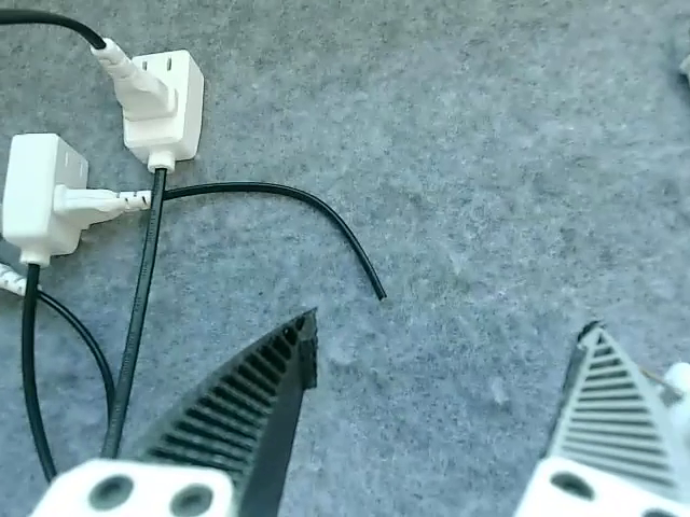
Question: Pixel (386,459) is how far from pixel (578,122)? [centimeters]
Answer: 15.5

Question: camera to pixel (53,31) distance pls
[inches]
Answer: 9.8

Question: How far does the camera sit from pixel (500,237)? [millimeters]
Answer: 195

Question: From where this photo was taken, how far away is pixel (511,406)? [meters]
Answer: 0.181

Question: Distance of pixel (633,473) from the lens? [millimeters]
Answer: 76

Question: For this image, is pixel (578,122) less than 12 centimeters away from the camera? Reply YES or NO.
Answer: NO

